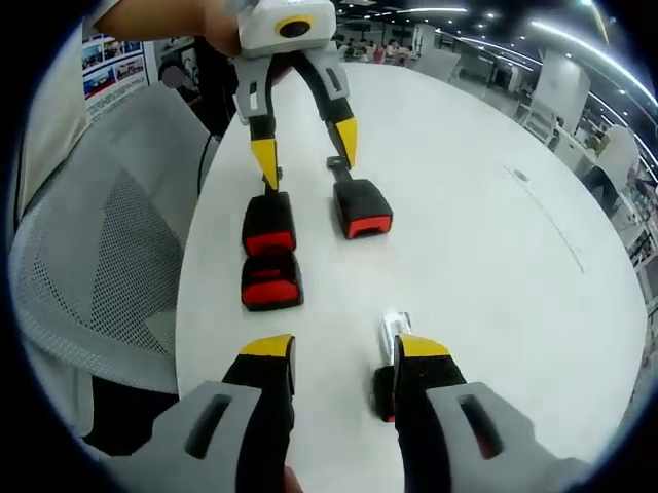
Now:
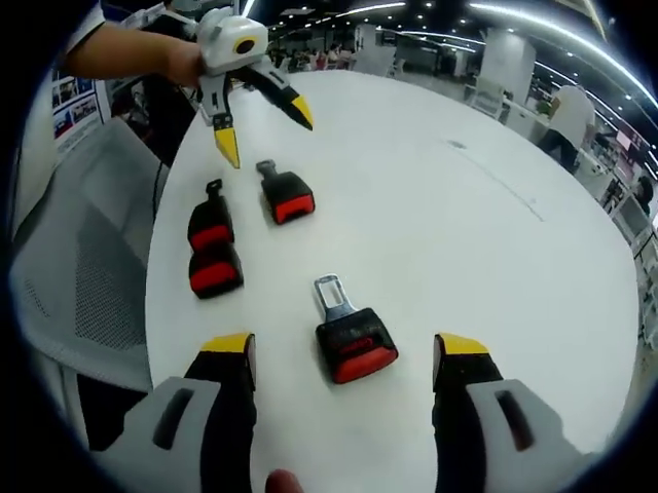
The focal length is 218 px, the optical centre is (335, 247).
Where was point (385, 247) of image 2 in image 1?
[452, 283]
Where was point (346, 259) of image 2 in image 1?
[416, 292]
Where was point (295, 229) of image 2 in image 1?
[367, 248]
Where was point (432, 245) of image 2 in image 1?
[493, 288]
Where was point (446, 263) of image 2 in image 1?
[503, 309]
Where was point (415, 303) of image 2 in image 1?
[472, 348]
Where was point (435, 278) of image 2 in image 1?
[492, 324]
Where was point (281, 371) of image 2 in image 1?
[335, 403]
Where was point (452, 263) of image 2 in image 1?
[508, 310]
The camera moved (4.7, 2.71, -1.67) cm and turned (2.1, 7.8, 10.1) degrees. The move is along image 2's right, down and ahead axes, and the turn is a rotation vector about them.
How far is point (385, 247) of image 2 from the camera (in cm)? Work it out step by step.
Same point in image 1: (452, 283)
Lens distortion: too large to triangulate
Estimated depth ≈ 23.9 cm
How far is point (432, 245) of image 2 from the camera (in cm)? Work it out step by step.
Same point in image 1: (493, 288)
Lens distortion: too large to triangulate
Estimated depth ≈ 24.1 cm
